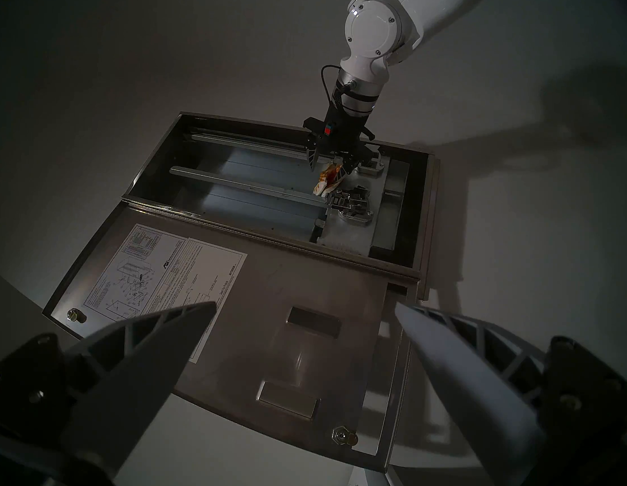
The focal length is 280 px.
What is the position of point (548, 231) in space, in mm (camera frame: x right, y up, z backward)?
(519, 22, -545)

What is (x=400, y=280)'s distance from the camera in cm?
48.7

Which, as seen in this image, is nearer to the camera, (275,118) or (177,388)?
(177,388)

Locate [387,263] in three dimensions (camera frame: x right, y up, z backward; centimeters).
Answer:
(13.2, -3.7, -48.7)

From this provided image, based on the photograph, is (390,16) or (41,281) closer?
(390,16)

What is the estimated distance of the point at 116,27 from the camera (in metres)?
0.749

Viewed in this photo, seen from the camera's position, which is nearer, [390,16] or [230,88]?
[390,16]

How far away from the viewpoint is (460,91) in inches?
27.76

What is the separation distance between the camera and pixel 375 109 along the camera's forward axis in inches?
28.28

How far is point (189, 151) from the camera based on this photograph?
721 mm

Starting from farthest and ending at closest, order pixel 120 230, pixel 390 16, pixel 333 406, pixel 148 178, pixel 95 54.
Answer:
pixel 95 54 > pixel 148 178 > pixel 120 230 > pixel 333 406 > pixel 390 16

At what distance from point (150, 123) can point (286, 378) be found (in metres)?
0.820

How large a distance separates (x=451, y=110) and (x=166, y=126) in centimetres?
82.2

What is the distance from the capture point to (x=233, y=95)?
2.577 ft

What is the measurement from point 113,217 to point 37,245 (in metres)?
0.327

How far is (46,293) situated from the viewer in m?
0.556

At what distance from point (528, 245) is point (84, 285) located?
0.915 m

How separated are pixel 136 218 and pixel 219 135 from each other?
0.963ft

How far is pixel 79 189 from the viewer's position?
2.258 ft

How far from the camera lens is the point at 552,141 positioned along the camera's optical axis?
2.113 ft

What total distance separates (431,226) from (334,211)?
0.639 ft

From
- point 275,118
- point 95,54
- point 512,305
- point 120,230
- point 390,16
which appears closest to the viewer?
point 390,16

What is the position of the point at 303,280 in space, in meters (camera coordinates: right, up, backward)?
(-0.017, -0.068, -0.493)
